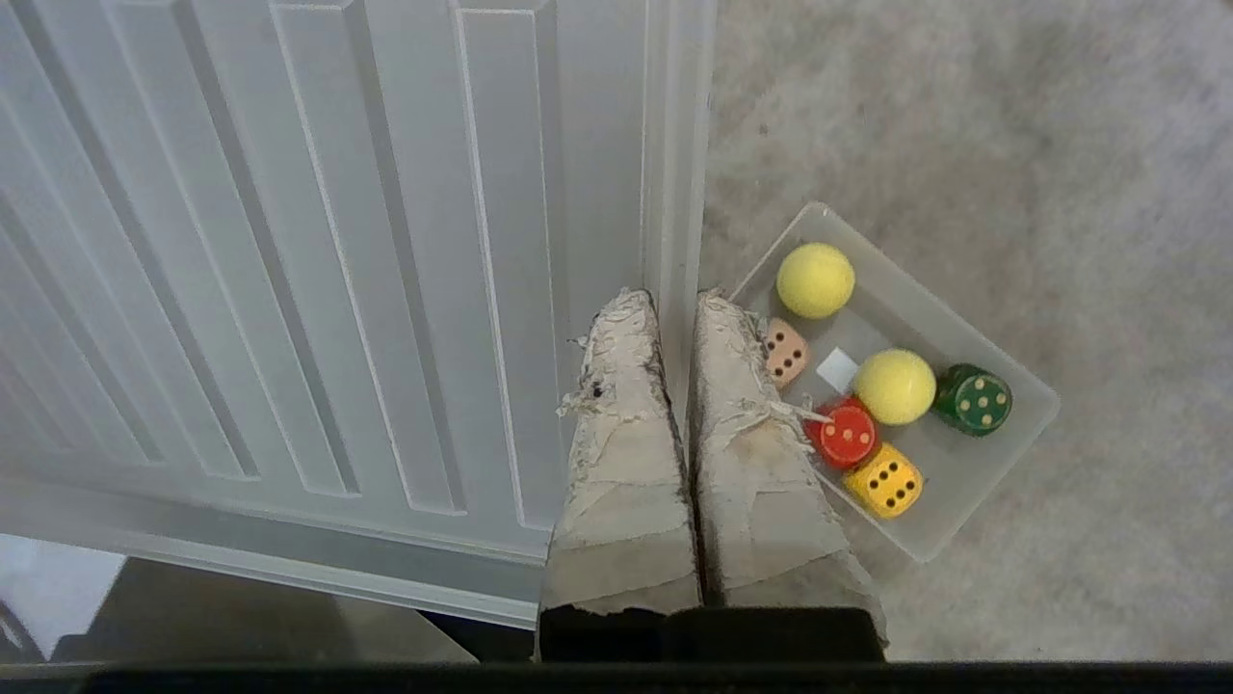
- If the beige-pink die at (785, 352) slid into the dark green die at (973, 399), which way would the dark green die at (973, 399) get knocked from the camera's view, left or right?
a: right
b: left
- a
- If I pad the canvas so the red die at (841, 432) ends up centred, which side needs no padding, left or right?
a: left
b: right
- a
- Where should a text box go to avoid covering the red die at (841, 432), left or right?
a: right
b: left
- b
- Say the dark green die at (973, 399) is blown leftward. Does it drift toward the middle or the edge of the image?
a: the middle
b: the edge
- a
